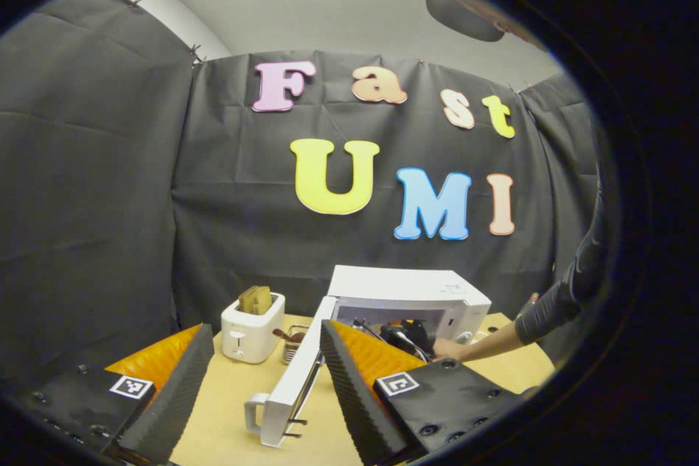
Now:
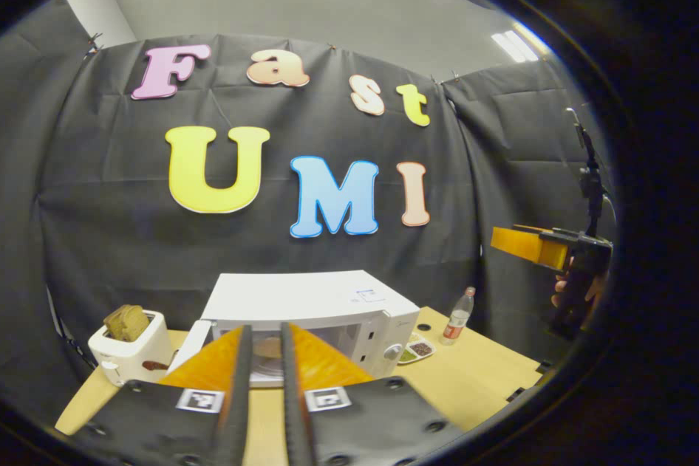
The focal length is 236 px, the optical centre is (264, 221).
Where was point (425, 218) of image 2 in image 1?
[510, 229]
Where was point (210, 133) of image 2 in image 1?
[329, 145]
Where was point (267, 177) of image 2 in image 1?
[377, 185]
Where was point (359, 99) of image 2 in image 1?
[451, 113]
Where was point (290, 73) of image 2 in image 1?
[390, 90]
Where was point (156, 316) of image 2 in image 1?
[278, 297]
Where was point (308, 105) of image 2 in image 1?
[408, 120]
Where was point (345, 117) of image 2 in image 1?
[440, 131]
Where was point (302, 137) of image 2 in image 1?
[405, 150]
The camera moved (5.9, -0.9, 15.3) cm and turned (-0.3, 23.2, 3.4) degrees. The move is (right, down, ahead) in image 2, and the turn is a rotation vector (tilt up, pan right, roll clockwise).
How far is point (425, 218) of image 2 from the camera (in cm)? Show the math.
Same point in image 1: (510, 229)
Lens distortion: too large to triangulate
Depth by eye ≈ 88.3 cm
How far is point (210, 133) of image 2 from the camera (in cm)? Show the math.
Same point in image 1: (329, 145)
Lens distortion: too large to triangulate
Depth by eye ≈ 73.5 cm
